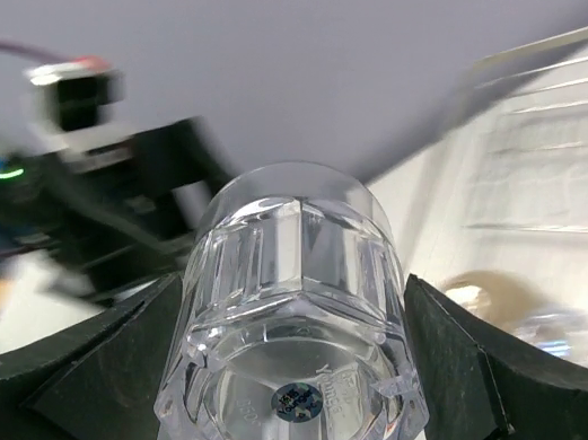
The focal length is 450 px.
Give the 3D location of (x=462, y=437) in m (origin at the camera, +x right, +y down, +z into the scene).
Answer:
(0.034, 0.044, 0.086)

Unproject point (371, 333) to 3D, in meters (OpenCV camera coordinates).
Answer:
(0.017, 0.025, 0.096)

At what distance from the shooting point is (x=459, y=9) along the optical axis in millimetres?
579

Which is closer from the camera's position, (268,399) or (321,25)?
(268,399)

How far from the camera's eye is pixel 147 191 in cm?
34.4

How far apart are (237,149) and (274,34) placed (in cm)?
21.0

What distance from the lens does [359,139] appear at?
2.425ft

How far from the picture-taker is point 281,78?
65.5 centimetres

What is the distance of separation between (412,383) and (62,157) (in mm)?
274

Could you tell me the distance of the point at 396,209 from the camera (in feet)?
2.21

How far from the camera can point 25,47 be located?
2.006ft

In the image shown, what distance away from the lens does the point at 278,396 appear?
0.334 feet

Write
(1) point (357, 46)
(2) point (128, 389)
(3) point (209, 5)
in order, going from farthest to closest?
(1) point (357, 46) > (3) point (209, 5) > (2) point (128, 389)

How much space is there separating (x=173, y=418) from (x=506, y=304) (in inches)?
14.50

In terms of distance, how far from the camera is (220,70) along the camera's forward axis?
0.65 m

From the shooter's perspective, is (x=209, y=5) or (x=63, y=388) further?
(x=209, y=5)

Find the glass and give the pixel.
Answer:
(296, 301)

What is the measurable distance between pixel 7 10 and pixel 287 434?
677 mm
